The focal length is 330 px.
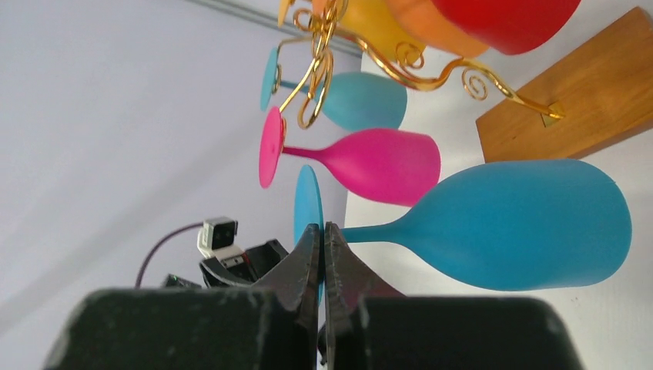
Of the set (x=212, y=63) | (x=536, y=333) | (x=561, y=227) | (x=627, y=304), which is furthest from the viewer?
(x=212, y=63)

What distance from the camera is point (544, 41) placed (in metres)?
0.231

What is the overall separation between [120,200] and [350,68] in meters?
0.723

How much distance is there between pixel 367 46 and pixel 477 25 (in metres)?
0.095

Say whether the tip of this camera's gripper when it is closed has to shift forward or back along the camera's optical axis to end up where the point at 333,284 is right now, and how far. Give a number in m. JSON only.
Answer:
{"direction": "back", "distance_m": 0.068}

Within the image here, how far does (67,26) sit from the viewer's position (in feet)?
2.450

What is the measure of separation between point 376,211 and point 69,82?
755 millimetres

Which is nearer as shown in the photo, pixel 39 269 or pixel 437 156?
pixel 437 156

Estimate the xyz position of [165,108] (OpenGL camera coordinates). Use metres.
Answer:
(-0.397, 0.195, -0.811)

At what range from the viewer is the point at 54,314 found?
2.282 ft

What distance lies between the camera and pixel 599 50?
36.2 centimetres

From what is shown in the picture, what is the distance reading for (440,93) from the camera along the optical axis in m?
0.633

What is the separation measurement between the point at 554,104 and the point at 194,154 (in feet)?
2.437

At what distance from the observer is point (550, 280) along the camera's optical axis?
14.5cm

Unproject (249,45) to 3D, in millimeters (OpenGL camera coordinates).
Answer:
(-211, 388, -905)

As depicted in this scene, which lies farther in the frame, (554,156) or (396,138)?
(554,156)

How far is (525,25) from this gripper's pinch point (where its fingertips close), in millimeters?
201

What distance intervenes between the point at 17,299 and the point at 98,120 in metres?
0.406

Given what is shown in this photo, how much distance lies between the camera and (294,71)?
95.1cm

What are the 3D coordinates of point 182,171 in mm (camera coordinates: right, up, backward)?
(-355, 41, -815)

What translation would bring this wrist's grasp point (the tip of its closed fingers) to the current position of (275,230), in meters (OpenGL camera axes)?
(-0.137, -0.096, -0.740)

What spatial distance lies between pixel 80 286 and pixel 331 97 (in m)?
0.704

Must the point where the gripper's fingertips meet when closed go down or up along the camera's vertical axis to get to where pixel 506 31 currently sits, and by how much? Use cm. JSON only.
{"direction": "up", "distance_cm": 12.8}

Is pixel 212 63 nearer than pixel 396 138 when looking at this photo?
No

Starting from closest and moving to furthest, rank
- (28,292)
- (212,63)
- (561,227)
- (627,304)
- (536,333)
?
(536,333) < (561,227) < (627,304) < (28,292) < (212,63)

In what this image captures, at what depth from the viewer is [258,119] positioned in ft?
2.945

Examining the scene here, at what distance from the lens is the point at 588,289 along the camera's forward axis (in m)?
0.352
